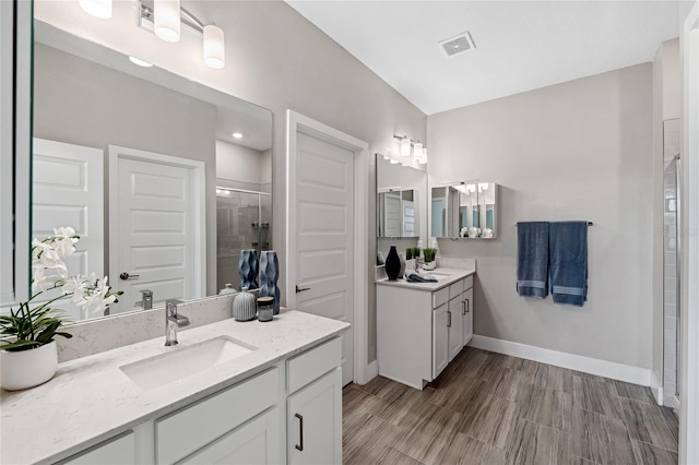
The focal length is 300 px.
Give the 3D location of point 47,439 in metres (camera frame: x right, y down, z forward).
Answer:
(-0.70, 0.48, 0.69)

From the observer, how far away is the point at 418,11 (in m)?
1.99

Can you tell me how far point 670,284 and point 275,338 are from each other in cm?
290

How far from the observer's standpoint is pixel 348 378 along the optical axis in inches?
99.7

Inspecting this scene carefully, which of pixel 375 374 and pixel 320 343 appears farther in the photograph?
pixel 375 374

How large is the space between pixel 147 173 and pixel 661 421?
11.6 ft

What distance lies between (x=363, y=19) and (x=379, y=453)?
285 centimetres

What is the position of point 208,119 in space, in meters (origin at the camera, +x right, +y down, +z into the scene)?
(-0.73, -0.58, 1.53)

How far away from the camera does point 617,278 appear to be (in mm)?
2682

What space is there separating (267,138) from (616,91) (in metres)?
3.11

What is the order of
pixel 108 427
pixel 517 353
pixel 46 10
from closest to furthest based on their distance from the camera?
pixel 108 427 → pixel 46 10 → pixel 517 353

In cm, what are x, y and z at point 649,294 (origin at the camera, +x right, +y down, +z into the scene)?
(259, 53, 257)

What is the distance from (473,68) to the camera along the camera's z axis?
2.69 metres

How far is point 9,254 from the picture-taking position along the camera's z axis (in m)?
0.40

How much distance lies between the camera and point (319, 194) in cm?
227

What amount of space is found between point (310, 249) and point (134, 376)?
1.28 metres

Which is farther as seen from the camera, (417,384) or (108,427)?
(417,384)

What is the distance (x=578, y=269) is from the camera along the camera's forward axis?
2.77 metres

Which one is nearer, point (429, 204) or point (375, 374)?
point (375, 374)

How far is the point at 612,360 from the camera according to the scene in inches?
106

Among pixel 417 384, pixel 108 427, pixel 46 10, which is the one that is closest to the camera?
pixel 108 427

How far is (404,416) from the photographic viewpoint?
7.02 ft

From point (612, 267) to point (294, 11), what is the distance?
3.38 meters
